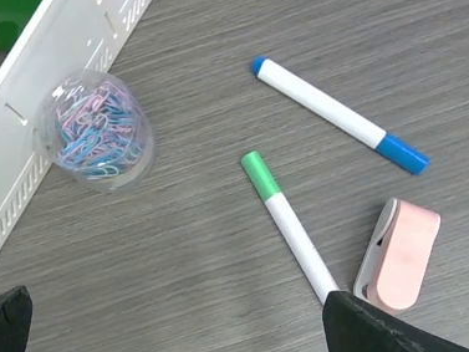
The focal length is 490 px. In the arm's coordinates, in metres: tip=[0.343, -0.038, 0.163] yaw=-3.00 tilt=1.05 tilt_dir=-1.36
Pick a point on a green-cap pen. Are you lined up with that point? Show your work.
Green-cap pen: pixel (291, 229)
Spot straight below the gripper: (212, 309)
Offset right in the picture ~ 0.049 m
Offset up in the picture ~ 0.046 m
Picture right, in the arm's axes = (cos(yaw), sin(yaw)) = (cos(-3.00), sin(-3.00)) = (-0.990, -0.141)
Picture up, in the arm's axes = (-sin(yaw), cos(yaw)) = (0.141, -0.990)
Move = offset right * picture right + offset up * picture up = 0.049 * (-0.990, -0.141) + 0.046 * (0.141, -0.990) = (-0.042, -0.052) m
New position = tip + move = (0.343, -0.038) + (-0.042, -0.052) = (0.301, -0.090) m
Length of the move = sqrt((-0.042)**2 + (-0.052)**2) = 0.067 m
Lined up (within 0.02 m)? 0.067 >= 0.02, so no
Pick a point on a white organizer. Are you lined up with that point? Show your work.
White organizer: pixel (31, 148)
Spot straight below the gripper: (212, 309)
Offset right in the picture ~ -0.103 m
Offset up in the picture ~ 0.092 m
Picture right, in the arm's axes = (cos(yaw), sin(yaw)) = (cos(-3.00), sin(-3.00)) = (-0.990, -0.141)
Picture up, in the arm's axes = (-sin(yaw), cos(yaw)) = (0.141, -0.990)
Move = offset right * picture right + offset up * picture up = -0.103 * (-0.990, -0.141) + 0.092 * (0.141, -0.990) = (0.115, -0.077) m
New position = tip + move = (0.343, -0.038) + (0.115, -0.077) = (0.458, -0.115) m
Length of the move = sqrt(0.115**2 + (-0.077)**2) = 0.138 m
Lined up (within 0.02 m)? 0.138 >= 0.02, so no
